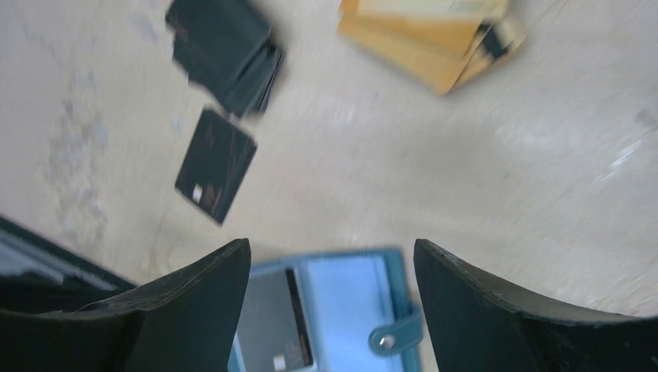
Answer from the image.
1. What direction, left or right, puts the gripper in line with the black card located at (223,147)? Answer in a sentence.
For alignment with the black card located at (223,147), the direction of travel is left.
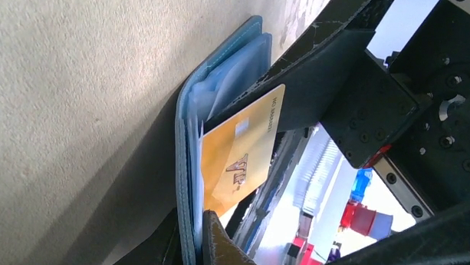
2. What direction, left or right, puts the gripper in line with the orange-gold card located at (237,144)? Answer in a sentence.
For alignment with the orange-gold card located at (237,144), the direction of travel is right.
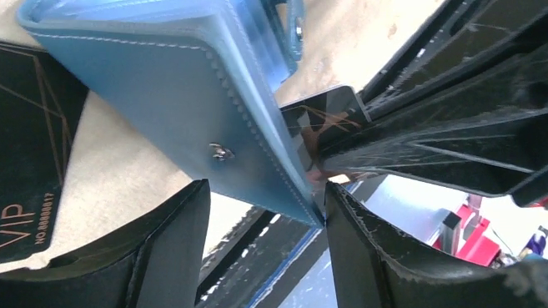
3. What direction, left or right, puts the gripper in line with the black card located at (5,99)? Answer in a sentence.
For alignment with the black card located at (5,99), the direction of travel is left.
